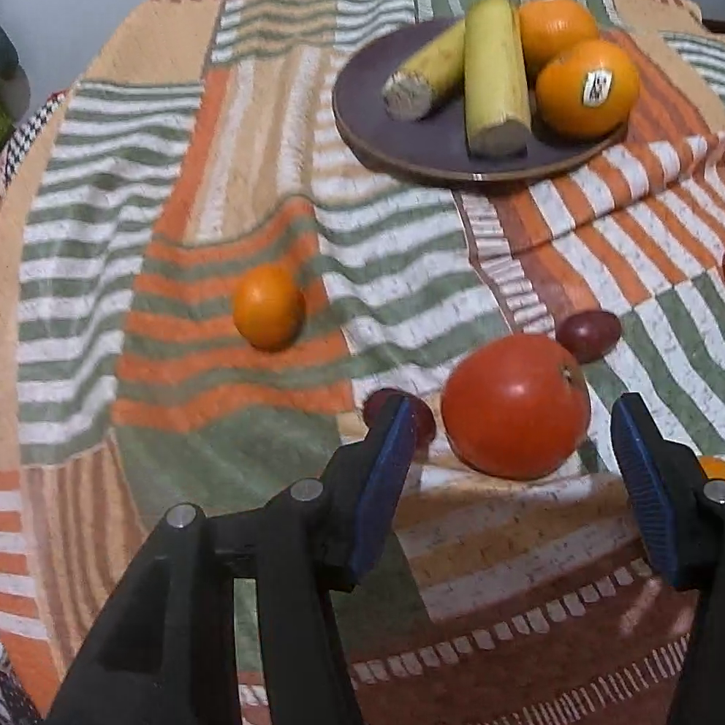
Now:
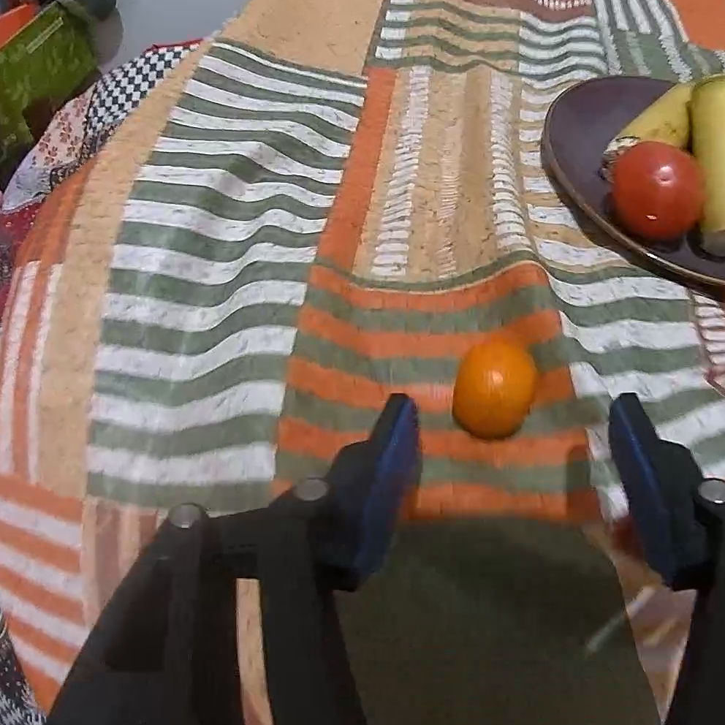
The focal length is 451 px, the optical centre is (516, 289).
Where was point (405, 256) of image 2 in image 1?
[221, 220]
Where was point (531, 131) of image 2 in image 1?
[332, 92]
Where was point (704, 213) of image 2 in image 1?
[466, 119]
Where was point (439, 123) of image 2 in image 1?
[258, 104]
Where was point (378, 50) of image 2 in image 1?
[213, 55]
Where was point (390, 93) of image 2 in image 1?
[223, 89]
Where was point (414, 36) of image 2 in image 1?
[243, 35]
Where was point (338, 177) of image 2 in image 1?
[177, 170]
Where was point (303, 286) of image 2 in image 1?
[140, 258]
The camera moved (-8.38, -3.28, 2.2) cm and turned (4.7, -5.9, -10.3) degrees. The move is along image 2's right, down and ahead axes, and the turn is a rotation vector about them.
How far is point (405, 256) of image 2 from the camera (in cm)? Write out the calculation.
In image 1: (221, 220)
Lens distortion: too large to triangulate
Depth ≈ 21.3 cm
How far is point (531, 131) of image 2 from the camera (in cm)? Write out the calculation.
In image 1: (332, 92)
Lens distortion: too large to triangulate
Depth ≈ 27.2 cm
